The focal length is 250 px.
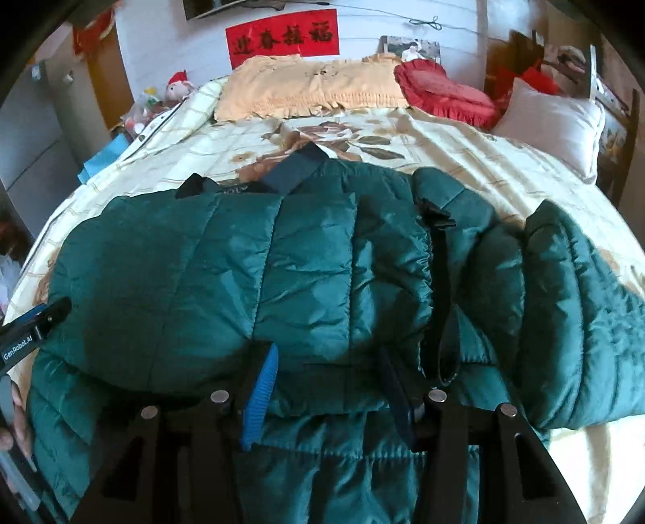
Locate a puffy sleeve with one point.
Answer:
(564, 302)

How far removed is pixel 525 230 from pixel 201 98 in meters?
1.03

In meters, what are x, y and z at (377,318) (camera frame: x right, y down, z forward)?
(0.024, 0.015, 0.111)

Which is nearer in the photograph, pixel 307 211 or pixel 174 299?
pixel 174 299

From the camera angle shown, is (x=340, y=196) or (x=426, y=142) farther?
(x=426, y=142)

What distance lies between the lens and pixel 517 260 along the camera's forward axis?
112mm

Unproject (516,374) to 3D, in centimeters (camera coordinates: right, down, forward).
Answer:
(9.7, 4.5, 9.3)

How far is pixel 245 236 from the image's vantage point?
138mm

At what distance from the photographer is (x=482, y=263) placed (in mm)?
125

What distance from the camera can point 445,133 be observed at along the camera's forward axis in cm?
35.2

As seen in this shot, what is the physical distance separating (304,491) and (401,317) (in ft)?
0.29

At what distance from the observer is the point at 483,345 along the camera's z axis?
106 mm

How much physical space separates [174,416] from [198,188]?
0.750 feet

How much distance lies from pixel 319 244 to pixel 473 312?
0.09 metres

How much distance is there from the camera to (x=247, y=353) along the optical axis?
0.352 feet

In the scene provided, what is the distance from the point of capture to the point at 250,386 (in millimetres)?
80

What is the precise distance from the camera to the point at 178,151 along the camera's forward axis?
1.440ft

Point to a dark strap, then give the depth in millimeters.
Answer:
[441,282], 108 millimeters

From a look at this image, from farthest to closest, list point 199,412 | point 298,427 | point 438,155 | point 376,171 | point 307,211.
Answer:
1. point 438,155
2. point 376,171
3. point 307,211
4. point 298,427
5. point 199,412
